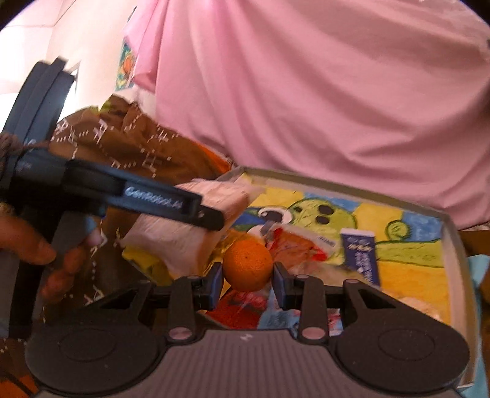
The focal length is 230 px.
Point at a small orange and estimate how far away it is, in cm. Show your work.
Pixel: (247, 260)
Opposite edges: (222, 264), (272, 264)
Size in pixels = 272 - 222 = 50 px
Physical size ≈ 2.9 cm
Distance = focal length × physical size / size in pixels = 230 × 2.9 / 50 = 13.3 cm
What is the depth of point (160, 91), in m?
0.43
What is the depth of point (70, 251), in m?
0.12
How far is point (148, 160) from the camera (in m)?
0.30
